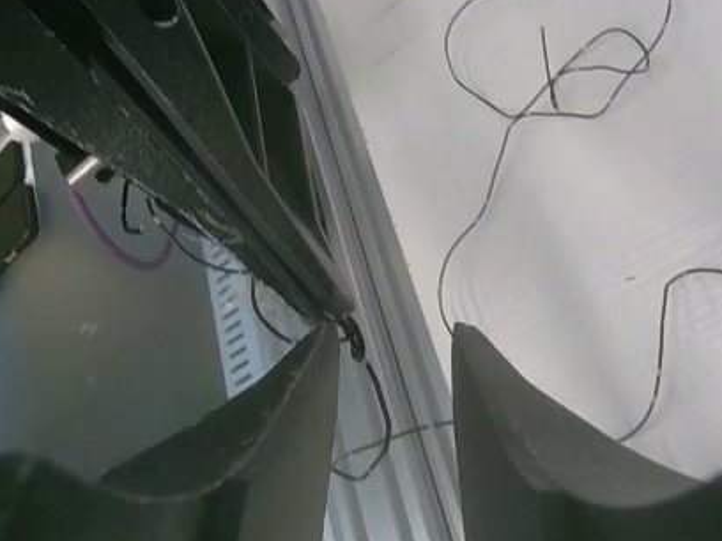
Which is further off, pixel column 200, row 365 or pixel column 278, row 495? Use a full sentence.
For pixel column 200, row 365 versus pixel column 278, row 495, the deeper object is pixel column 200, row 365.

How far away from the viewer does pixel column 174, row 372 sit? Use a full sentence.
Pixel column 174, row 372 sits 550 mm from the camera.

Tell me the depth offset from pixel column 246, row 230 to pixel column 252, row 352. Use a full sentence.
Relative to pixel column 246, row 230, pixel column 252, row 352 is further back by 343 mm.

